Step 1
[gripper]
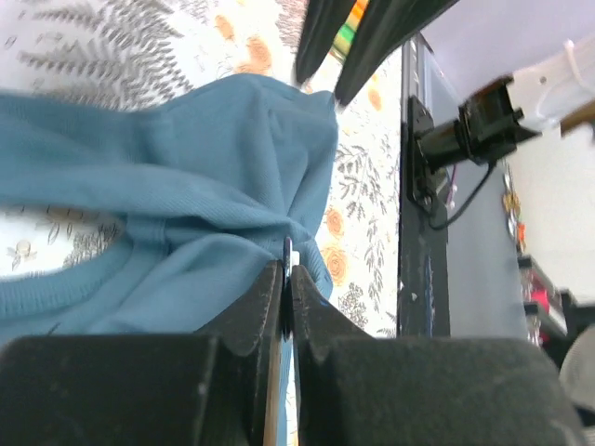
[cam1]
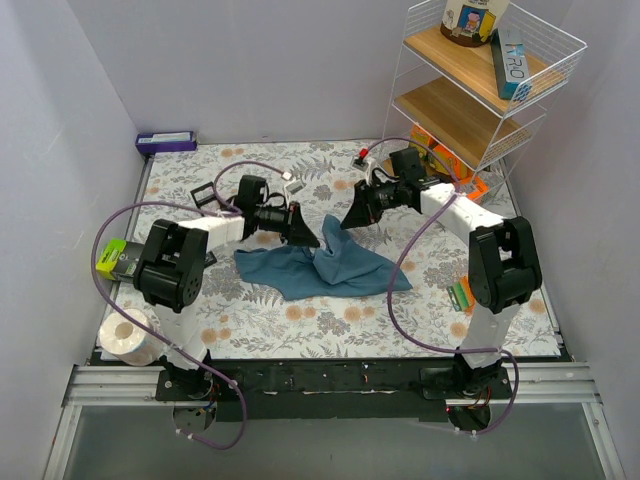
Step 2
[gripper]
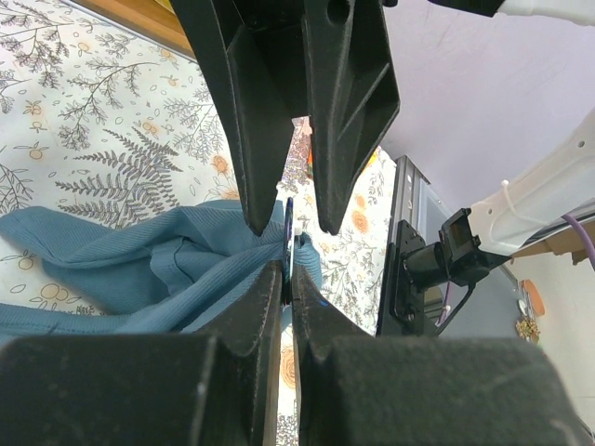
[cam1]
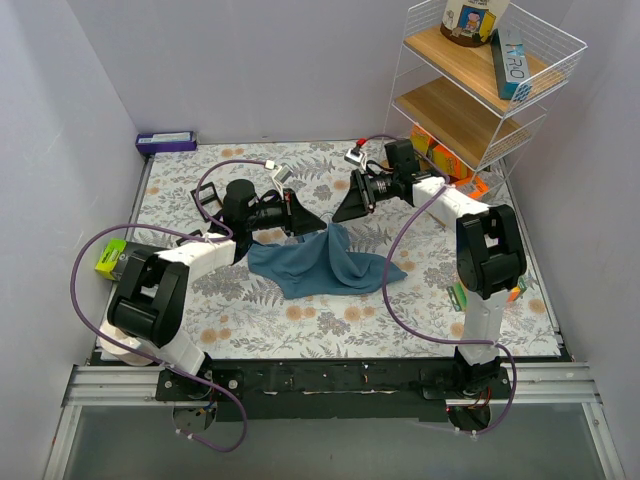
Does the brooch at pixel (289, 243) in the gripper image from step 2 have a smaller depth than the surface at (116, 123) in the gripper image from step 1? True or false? True.
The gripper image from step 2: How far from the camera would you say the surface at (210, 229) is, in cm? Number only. 25.0
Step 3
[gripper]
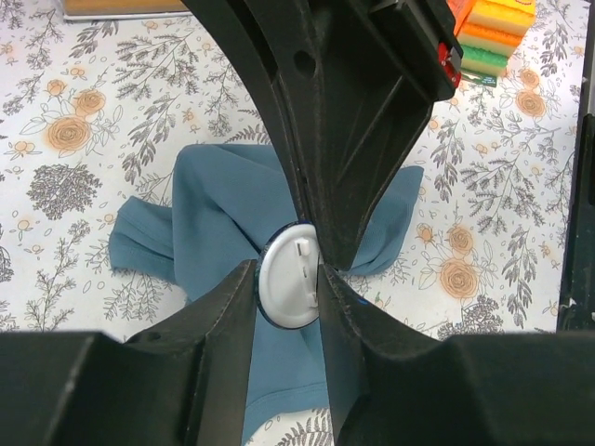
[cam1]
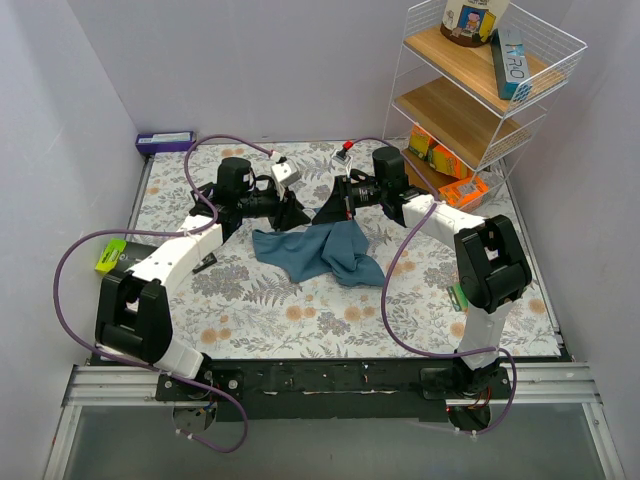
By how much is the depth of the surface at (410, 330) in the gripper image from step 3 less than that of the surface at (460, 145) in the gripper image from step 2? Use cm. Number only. 64.1
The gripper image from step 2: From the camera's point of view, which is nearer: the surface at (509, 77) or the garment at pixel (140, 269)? garment at pixel (140, 269)
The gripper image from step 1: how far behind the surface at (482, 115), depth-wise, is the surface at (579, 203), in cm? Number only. 175.1
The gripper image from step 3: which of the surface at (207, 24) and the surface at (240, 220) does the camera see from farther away surface at (240, 220)
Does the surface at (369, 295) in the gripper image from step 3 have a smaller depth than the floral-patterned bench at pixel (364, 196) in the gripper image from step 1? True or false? True.
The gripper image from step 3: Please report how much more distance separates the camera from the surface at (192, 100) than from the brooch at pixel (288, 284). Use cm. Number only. 24.4
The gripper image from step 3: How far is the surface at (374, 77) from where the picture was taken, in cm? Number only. 14.1
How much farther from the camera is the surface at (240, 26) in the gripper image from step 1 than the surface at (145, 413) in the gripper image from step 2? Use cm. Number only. 29.5
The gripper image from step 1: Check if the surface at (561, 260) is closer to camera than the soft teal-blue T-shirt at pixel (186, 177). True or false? False.
